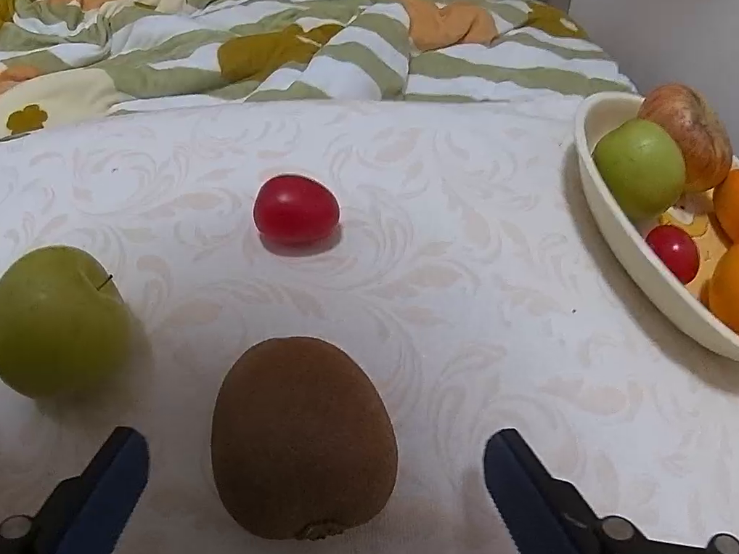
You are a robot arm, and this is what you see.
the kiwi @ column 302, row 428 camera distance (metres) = 0.11
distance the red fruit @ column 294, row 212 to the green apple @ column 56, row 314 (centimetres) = 10
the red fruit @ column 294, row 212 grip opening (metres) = 0.03
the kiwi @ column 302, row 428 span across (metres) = 0.05
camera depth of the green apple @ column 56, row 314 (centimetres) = 12
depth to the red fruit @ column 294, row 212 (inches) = 7
